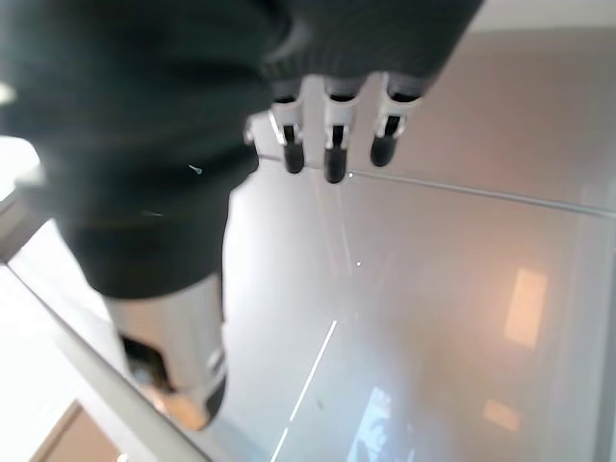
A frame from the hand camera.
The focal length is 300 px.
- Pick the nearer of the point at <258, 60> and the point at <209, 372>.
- The point at <258, 60>
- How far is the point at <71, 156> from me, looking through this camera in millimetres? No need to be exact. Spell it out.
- Fifty-one millimetres
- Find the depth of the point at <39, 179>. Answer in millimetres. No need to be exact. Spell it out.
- Fifty-four millimetres
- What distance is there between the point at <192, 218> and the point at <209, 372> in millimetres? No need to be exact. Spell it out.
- Forty-five millimetres
